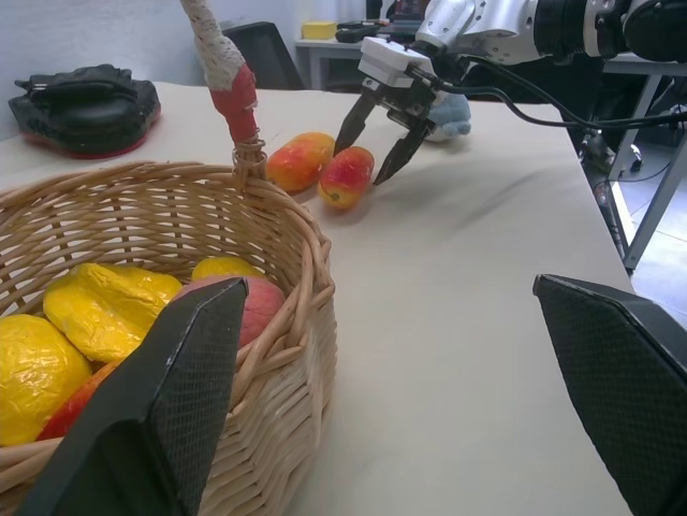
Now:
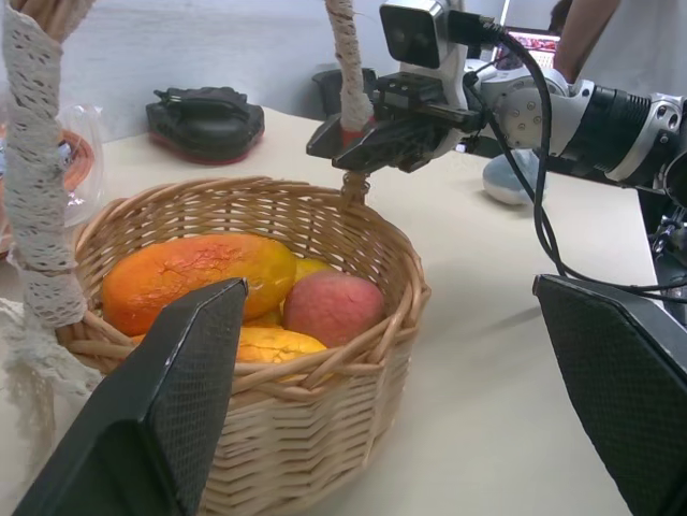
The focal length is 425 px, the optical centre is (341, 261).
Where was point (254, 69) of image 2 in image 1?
[136, 39]
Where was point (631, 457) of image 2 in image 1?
on the gripper
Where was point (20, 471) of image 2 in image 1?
out of view
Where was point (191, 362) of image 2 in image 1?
on the gripper
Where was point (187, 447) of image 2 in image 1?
on the gripper
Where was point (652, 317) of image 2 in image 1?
on the gripper
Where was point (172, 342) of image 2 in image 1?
on the gripper
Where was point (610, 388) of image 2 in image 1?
on the gripper
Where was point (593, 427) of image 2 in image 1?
on the gripper
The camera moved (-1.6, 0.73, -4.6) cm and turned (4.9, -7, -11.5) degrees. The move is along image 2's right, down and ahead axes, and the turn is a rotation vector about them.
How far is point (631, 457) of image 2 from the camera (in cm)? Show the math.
In image 1: it moves with the camera, so can't triangulate
Depth: about 6.7 cm
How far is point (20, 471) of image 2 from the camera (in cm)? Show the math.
In image 1: out of view, so can't triangulate
Depth: about 21.5 cm
